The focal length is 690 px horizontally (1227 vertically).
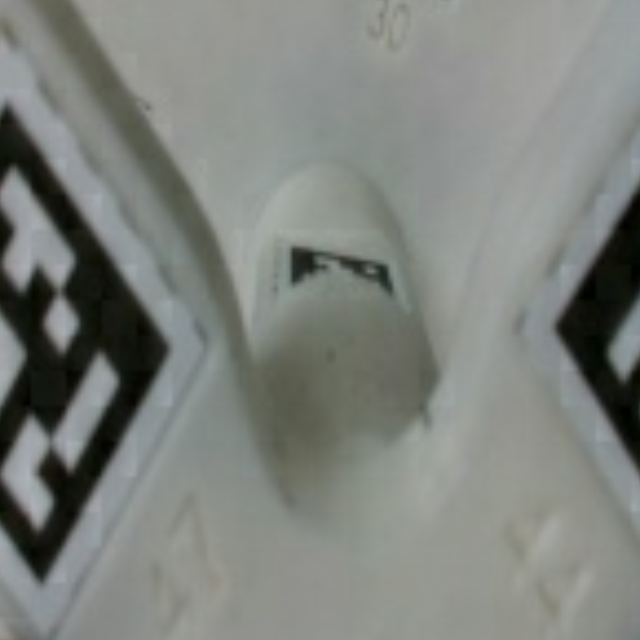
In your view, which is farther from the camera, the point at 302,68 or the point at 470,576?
the point at 302,68

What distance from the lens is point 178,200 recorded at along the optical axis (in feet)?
0.218

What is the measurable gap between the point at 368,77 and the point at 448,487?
11.0 centimetres

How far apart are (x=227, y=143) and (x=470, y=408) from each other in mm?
115

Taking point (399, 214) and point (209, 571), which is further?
point (399, 214)

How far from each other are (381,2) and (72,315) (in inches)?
4.63

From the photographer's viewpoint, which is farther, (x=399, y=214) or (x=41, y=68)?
(x=399, y=214)

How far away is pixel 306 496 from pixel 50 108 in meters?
0.033

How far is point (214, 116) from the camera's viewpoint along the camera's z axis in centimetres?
17.3

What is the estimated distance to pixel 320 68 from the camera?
0.172 meters

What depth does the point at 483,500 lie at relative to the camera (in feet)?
0.239

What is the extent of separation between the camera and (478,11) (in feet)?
0.562

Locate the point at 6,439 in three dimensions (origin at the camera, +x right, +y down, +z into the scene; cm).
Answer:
(-3.2, 0.7, 7.0)

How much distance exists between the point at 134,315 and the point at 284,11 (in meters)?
0.113

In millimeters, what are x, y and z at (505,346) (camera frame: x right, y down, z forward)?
(16, 1, 63)

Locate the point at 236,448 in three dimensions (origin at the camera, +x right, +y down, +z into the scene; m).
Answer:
(-0.008, 0.007, 0.064)

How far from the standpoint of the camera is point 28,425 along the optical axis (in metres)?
0.070

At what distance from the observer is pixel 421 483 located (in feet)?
0.243

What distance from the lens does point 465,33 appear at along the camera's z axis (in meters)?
0.172

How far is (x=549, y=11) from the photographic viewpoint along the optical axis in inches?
6.76

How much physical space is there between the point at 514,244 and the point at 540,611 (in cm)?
2.5
